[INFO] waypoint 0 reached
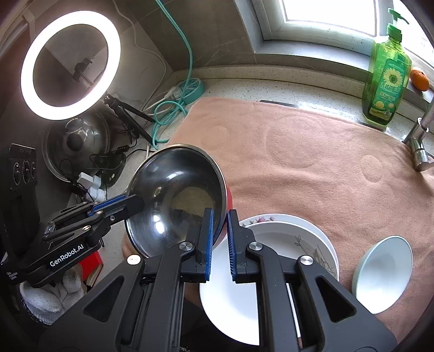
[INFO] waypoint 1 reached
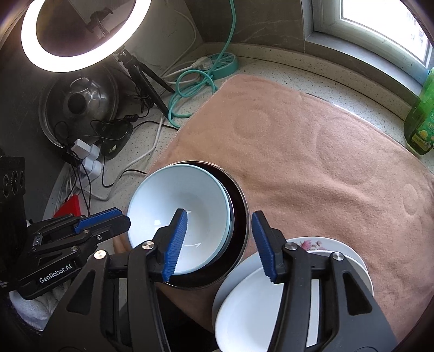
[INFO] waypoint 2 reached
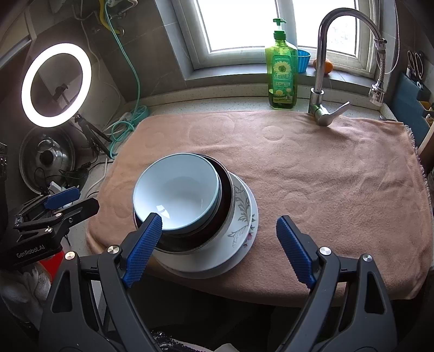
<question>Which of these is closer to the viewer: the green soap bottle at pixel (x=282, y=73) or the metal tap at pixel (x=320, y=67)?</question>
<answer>metal tap</answer>
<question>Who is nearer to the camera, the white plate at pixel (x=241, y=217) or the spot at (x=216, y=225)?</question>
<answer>spot at (x=216, y=225)</answer>
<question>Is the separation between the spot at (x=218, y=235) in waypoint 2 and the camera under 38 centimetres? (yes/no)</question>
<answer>yes</answer>
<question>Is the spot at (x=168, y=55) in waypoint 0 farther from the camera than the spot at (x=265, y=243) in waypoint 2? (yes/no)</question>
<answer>yes</answer>
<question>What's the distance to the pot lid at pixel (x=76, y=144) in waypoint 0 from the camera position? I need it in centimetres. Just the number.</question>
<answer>43.4</answer>
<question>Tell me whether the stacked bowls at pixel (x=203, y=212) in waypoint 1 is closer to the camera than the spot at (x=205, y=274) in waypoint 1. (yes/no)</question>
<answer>no</answer>
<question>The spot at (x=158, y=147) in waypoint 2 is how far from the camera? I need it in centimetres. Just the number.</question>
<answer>43.4</answer>
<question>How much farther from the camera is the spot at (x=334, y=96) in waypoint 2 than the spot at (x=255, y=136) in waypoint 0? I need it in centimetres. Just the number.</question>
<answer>11.7</answer>
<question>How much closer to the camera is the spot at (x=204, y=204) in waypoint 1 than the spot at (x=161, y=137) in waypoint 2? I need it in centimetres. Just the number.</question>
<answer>29.0</answer>
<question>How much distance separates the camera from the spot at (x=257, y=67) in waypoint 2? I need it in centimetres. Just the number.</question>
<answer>51.4</answer>
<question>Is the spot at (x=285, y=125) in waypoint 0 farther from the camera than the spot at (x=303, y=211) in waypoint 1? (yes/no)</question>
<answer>yes</answer>
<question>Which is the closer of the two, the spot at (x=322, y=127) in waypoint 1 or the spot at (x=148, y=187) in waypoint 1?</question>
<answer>spot at (x=148, y=187) in waypoint 1</answer>
